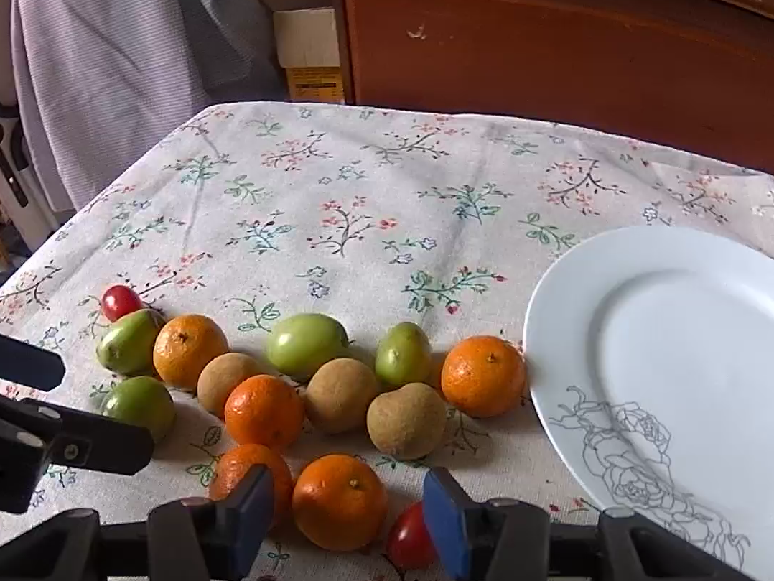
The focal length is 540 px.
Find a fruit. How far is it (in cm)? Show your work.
Position in the image: (339, 496)
Opposite edges: (296, 481), (381, 524)
Apparent size = sqrt((381 - 296)^2 + (524 - 481)^2) = 95 px
True size: about 3.1 cm
Distance = focal length * true size / apparent size = 540 * 3.1 / 95 = 17.6 cm
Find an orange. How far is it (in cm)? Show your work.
Position in the image: (482, 376)
Opposite edges: (441, 376), (525, 376)
Apparent size = 525 - 441 = 84 px
True size: about 3.3 cm
Distance = focal length * true size / apparent size = 540 * 3.3 / 84 = 21.2 cm
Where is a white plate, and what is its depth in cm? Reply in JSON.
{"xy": [706, 396], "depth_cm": 19.8}
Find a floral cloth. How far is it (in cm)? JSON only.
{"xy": [263, 214], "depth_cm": 32.7}
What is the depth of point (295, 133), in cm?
39.8
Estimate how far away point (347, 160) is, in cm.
36.0
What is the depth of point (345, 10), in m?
0.371
